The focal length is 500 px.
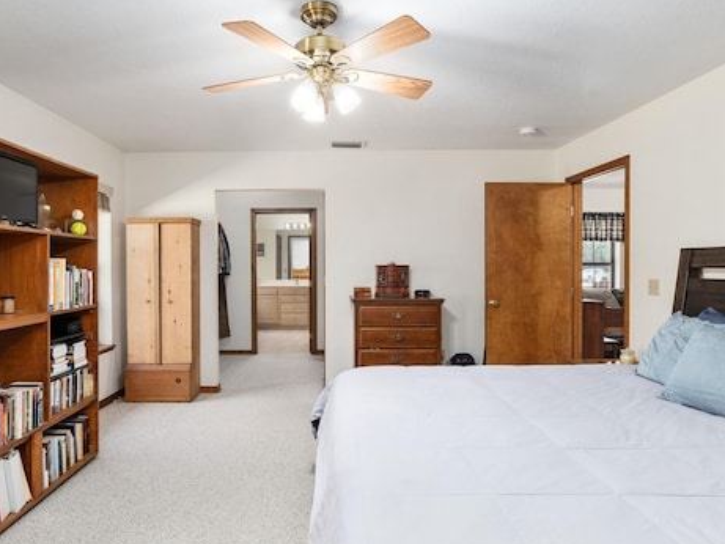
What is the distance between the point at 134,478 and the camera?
280cm

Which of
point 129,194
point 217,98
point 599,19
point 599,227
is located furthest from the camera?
point 599,227

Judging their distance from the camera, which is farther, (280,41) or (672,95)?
(672,95)

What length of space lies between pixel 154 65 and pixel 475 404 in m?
2.33

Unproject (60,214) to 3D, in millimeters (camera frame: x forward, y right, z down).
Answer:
(3008, -1913, -364)

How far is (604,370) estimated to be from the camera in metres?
2.82

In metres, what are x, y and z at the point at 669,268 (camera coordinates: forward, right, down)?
(3.37, 1.96, -0.03)

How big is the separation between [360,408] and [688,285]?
2237mm

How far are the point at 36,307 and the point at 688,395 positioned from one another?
3.07 m

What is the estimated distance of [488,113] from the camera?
3.68 meters

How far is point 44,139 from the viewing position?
330 cm

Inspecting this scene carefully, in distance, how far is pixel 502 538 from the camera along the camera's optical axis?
1.11 meters

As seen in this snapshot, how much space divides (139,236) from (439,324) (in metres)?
2.77

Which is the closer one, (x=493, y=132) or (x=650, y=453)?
(x=650, y=453)

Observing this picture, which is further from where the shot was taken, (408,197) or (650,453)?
(408,197)

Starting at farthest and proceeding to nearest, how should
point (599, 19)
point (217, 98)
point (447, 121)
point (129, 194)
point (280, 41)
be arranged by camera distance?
point (129, 194)
point (447, 121)
point (217, 98)
point (599, 19)
point (280, 41)

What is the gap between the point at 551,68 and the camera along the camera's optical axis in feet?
9.25

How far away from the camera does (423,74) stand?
9.31 feet

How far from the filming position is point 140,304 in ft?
14.1

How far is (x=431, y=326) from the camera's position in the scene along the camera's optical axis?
4.43 m

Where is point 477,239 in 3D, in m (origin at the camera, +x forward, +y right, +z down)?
(4.96, 1.10, -0.32)

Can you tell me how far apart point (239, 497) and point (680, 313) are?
2.59 meters

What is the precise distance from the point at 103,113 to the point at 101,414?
7.78 feet
